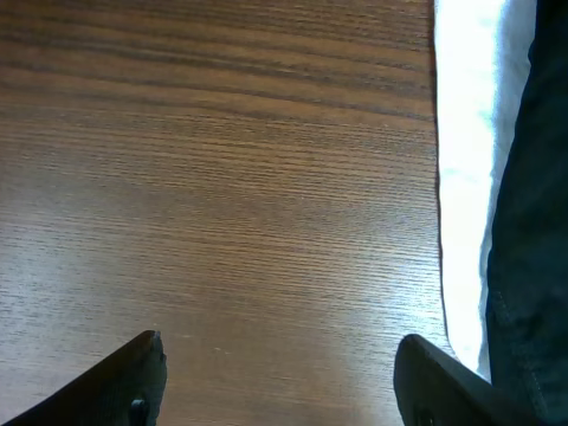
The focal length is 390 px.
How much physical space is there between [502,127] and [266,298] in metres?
0.146

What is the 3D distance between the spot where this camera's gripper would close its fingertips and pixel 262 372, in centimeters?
15.5

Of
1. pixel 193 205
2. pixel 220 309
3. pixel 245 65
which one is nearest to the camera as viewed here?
pixel 245 65

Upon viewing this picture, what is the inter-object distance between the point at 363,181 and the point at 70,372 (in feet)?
0.713

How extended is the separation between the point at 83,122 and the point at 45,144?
0.025 m

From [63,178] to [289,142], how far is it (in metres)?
0.118

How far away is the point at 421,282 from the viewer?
8.21 inches

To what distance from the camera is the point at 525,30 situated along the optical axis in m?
0.160

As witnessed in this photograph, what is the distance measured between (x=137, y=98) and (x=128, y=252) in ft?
0.272

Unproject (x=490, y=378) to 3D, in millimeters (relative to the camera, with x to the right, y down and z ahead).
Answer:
(114, 91, 212)

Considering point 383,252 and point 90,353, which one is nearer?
point 383,252

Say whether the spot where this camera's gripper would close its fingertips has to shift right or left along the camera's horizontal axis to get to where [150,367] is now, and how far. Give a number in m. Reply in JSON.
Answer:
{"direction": "left", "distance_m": 0.029}

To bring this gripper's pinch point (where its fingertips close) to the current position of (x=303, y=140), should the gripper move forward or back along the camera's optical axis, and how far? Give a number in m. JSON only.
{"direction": "forward", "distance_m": 0.089}

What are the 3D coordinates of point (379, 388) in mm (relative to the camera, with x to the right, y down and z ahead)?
(58, 108, 236)

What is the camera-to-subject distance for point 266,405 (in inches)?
9.64

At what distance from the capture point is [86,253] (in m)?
0.211

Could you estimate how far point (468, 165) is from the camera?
182 millimetres

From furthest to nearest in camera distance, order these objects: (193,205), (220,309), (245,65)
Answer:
(220,309), (193,205), (245,65)

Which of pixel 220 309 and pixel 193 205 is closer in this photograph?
pixel 193 205

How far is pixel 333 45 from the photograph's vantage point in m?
0.169

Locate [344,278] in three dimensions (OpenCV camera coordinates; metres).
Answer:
(0.033, 0.036, 0.210)

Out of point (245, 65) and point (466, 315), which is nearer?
point (245, 65)

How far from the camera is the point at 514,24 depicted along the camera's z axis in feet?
0.523

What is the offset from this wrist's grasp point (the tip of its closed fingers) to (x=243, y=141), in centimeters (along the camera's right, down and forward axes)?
(-1.8, -6.9, 9.1)

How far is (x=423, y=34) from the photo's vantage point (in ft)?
0.545

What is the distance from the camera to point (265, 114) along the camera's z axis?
0.181 metres

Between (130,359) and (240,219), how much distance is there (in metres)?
0.127
